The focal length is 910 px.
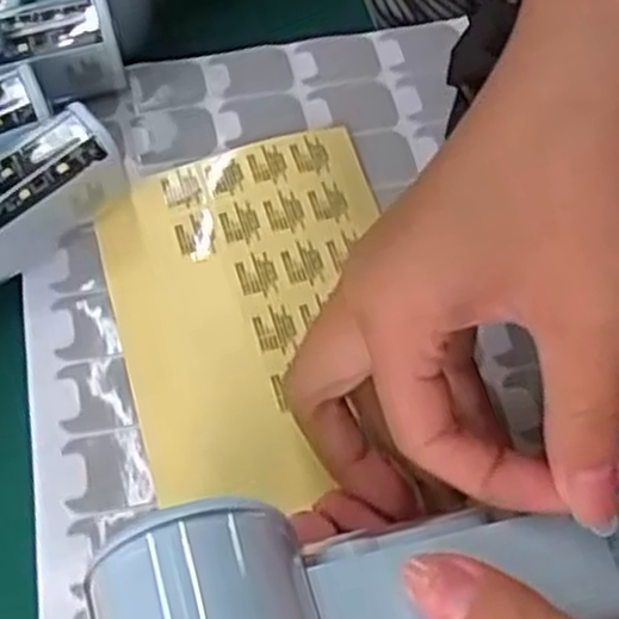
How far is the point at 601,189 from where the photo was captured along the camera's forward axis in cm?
22.5

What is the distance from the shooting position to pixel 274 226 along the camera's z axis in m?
0.337

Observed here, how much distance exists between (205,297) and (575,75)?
14.9cm

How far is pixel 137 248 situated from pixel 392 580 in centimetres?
15.2

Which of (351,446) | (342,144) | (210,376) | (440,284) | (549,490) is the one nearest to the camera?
(440,284)

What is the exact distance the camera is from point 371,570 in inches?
9.67

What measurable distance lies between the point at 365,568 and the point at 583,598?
0.178ft

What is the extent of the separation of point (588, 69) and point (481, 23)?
0.075 meters

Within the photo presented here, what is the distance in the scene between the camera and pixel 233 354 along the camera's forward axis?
0.315m

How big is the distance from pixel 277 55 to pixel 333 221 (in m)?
0.091

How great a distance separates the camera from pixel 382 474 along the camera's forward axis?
28.5 cm

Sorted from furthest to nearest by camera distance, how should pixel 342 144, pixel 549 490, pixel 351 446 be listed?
pixel 342 144, pixel 351 446, pixel 549 490

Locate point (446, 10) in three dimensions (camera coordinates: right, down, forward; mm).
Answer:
(102, -225, 687)

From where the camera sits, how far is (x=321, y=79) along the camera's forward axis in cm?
37.7

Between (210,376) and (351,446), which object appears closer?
(351,446)

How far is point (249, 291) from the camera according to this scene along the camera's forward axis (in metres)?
0.325

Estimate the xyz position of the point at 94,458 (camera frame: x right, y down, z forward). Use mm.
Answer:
(-71, 49, 299)

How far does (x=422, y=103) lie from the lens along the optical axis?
1.227 ft

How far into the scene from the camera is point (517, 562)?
25.1cm

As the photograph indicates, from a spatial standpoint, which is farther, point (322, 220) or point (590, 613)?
point (322, 220)

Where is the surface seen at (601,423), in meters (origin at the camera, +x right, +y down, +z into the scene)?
(0.070, 0.027, 0.237)

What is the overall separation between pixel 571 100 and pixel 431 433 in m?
0.092

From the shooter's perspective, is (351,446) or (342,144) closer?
(351,446)
